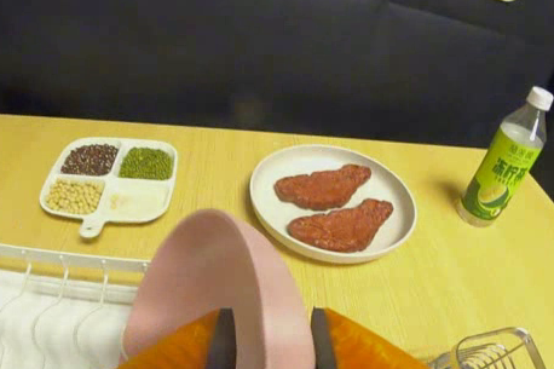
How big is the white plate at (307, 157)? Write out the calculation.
True size ≈ 18.8 cm
Edge pixels: (253, 204), (414, 204)
Size in pixels = 414 - 253 = 161 px
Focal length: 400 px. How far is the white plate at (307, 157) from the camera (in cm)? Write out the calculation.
Depth = focal length · true size / size in pixels = 400 · 18.8 / 161 = 46.7 cm
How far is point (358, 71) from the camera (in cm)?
61.4
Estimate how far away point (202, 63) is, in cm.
55.1
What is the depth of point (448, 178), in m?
0.546
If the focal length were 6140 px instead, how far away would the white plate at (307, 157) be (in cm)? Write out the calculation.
Depth = focal length · true size / size in pixels = 6140 · 18.8 / 161 = 717.0 cm
